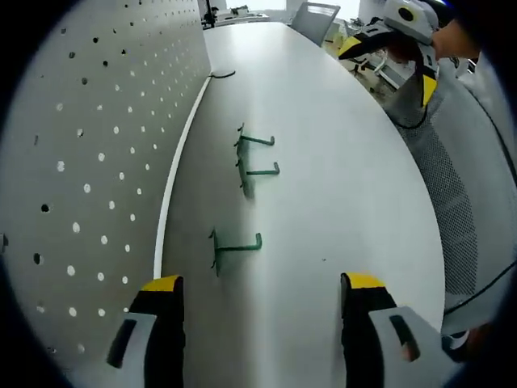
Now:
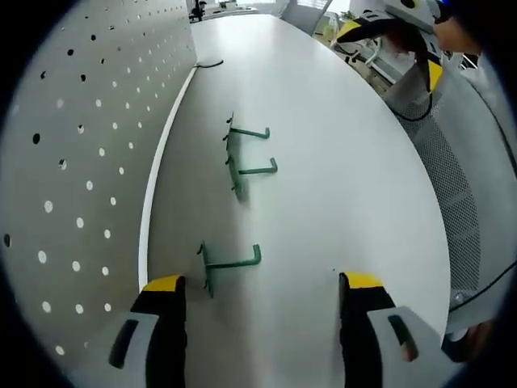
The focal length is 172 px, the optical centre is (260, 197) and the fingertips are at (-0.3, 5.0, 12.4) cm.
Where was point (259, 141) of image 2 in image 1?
[265, 148]
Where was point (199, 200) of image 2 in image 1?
[212, 195]
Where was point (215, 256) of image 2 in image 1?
[223, 240]
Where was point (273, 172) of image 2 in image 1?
[276, 174]
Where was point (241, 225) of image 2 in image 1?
[247, 219]
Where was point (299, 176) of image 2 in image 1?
[301, 178]
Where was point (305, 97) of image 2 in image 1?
[310, 108]
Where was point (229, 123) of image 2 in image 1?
[239, 131]
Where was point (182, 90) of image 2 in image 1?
[197, 100]
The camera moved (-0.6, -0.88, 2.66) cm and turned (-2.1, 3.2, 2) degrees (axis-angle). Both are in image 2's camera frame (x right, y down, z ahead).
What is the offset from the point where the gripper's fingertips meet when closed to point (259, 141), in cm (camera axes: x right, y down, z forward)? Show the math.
In image 1: (265, 148)
Lens distortion: small
Without the rotation = (265, 148) rotated by (2.1, -3.2, -2) degrees = (254, 141)
Disparity in x = 254 - 259 = -5 px, too small to triangulate
Depth by eye: about 16.9 cm
Right of the camera: about -0.1 cm
Down from the camera: about -5.7 cm
From the fingertips = (right, down, depth) - fingertips = (-0.1, -5.7, 16.9) - (-0.3, 5.0, 12.4) = (0.2, -10.7, 4.5) cm
Between the fingers? no
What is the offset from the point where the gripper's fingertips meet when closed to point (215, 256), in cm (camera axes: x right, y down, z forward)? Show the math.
In image 1: (223, 240)
Lens distortion: small
Without the rotation = (223, 240) rotated by (2.1, -3.2, -2) degrees = (215, 235)
Disparity in y = 235 - 256 = -21 px
Pixels from centre = 235 - 197 = 38 px
Depth = (focal length * move down - pixels from centre * move ahead) / disparity = (172 * (-0.88) - 38 * 2.66) / (-21) = (-151.36 - 101.08) / (-21) = -252.44 / (-21) = 12.0 cm
Right of the camera: about -3.4 cm
Down from the camera: about 4.4 cm
From the fingertips = (right, down, depth) - fingertips = (-3.4, 4.4, 12.0) - (-0.3, 5.0, 12.4) = (-3.1, -0.6, -0.4) cm
Between the fingers? maybe
